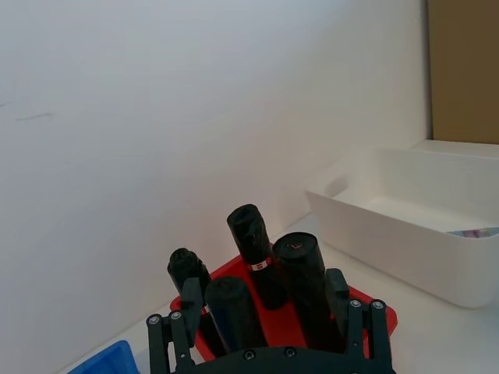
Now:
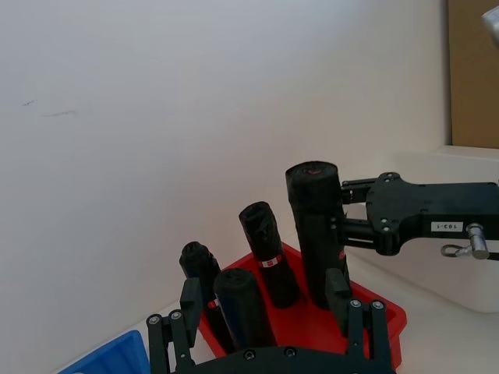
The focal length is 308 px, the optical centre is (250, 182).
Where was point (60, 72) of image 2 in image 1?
[33, 74]
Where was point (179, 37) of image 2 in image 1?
[160, 37]
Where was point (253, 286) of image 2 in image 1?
[244, 294]
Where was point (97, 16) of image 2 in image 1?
[72, 15]
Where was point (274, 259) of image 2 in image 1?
[264, 262]
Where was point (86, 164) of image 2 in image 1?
[66, 170]
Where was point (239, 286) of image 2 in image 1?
[231, 295]
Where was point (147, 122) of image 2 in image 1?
[129, 125]
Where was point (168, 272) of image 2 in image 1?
[155, 277]
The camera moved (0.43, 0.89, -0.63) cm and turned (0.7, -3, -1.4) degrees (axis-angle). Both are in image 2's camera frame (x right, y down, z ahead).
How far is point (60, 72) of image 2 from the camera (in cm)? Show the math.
In image 1: (33, 74)
Lens distortion: small
With the camera's turn undone = (33, 74) rotated by (-0.7, 3, 1.4) degrees = (60, 77)
Shift in y = 77 - 72 = 5 px, too small to triangulate
Estimated depth: about 40.3 cm
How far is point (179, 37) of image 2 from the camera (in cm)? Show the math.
In image 1: (160, 37)
Lens distortion: small
With the camera's turn undone = (160, 37) rotated by (-0.7, 3, 1.4) degrees = (181, 42)
Shift in y = 42 - 37 = 5 px, too small to triangulate
Estimated depth: about 46.8 cm
